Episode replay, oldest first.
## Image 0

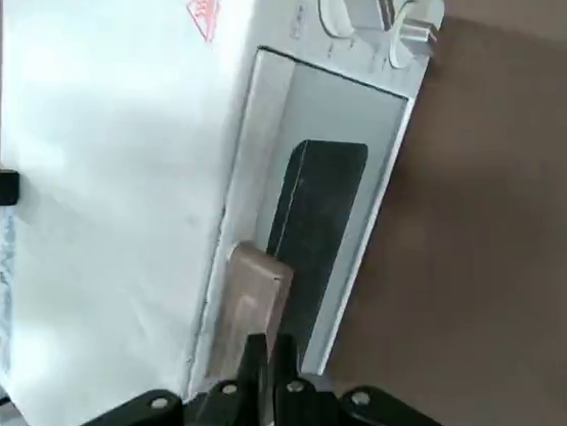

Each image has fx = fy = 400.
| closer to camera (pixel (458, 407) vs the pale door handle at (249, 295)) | the pale door handle at (249, 295) |
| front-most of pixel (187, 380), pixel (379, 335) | pixel (187, 380) |
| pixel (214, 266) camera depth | 17 cm |
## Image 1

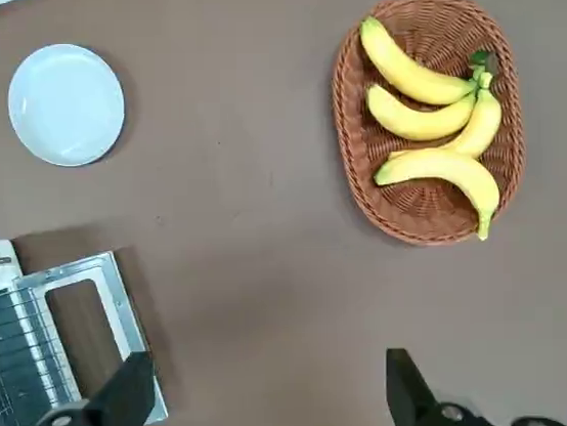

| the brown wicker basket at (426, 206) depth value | 59 cm |
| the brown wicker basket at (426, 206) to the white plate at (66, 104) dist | 58 cm |
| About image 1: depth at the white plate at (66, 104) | 63 cm |
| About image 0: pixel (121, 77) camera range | 19 cm |
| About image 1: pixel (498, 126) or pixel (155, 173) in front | pixel (498, 126) |
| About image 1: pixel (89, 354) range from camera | 68 cm |
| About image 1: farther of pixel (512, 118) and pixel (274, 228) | pixel (274, 228) |
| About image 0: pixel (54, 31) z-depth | 22 cm |
